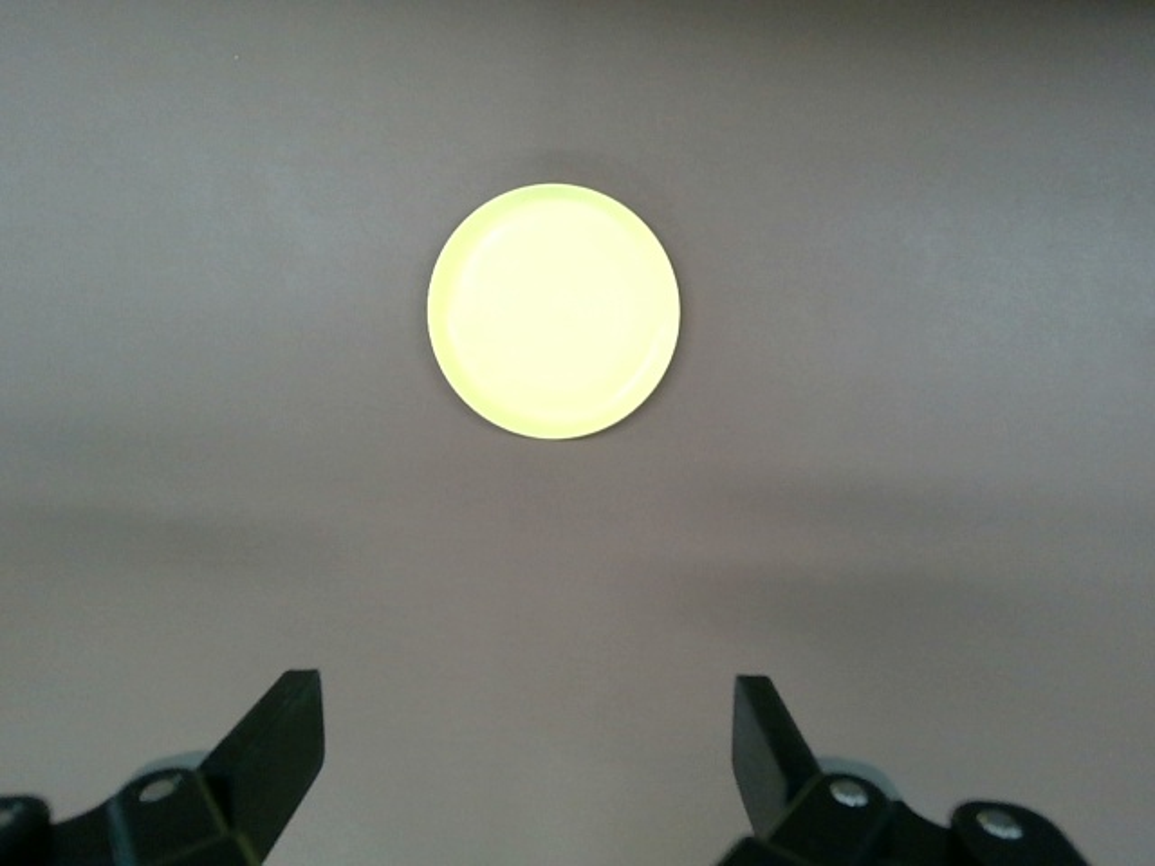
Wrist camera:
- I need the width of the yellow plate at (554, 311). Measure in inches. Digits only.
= 7
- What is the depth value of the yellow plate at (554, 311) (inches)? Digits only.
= 21
